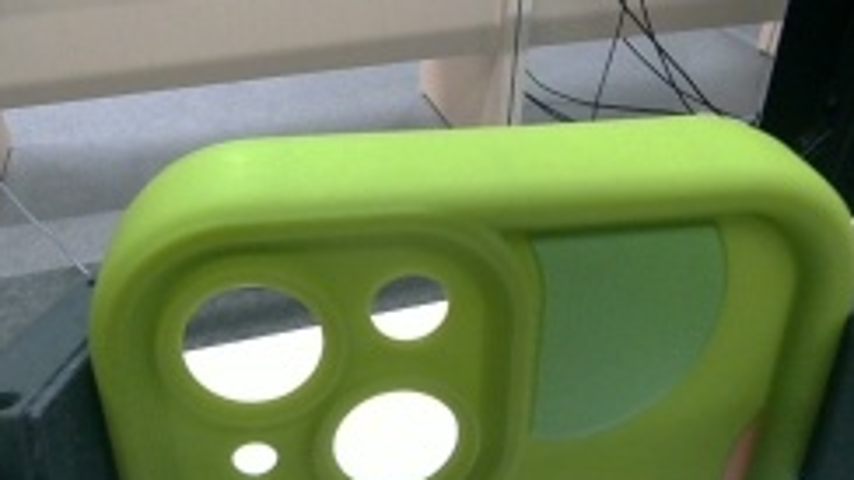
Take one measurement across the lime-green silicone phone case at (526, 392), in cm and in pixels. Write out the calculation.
Physical size ≈ 7.5 cm
Endpoints: (103, 392), (820, 392)
Apparent size = 820 - 103 = 717 px
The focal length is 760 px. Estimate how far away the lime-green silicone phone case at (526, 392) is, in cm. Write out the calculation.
Depth = focal length · physical size / apparent size = 760 · 7.5 / 717 = 7.9 cm
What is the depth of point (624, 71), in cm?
225.9
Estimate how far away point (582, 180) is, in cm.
7.1
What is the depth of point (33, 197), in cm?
179.2
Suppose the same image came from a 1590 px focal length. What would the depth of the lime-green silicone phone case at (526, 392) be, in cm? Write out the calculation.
Depth = focal length · physical size / apparent size = 1590 · 7.5 / 717 = 16.6 cm
